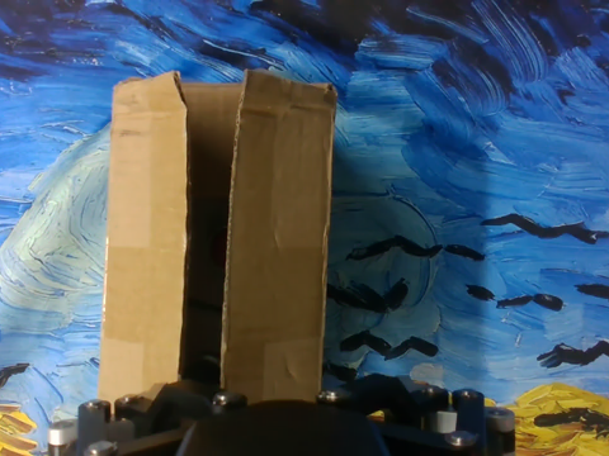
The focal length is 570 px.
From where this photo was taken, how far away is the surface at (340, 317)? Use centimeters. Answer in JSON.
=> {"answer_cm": 41.8}
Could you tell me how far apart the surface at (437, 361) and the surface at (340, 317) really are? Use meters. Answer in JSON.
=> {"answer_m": 0.078}
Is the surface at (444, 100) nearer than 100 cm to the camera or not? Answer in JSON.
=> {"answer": true}
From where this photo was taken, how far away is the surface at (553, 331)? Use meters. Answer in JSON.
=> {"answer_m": 0.427}
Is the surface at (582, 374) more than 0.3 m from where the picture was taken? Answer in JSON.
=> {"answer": true}
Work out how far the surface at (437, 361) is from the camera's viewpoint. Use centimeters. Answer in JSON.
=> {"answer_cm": 42.2}
